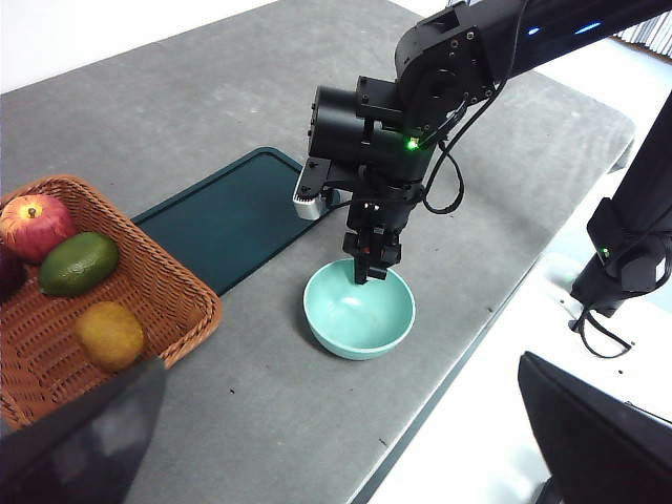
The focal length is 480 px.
For alignment with the golden fruit @ (x=110, y=334), the direction of travel is left.
Right now, the bowl @ (x=359, y=311) is 44 centimetres from the gripper tips.
The separation between the fingertips and the wicker basket @ (x=180, y=305) measures 42 centimetres.
The remaining forward travel before the fingers are even with the golden fruit @ (x=110, y=334) is 29 centimetres.
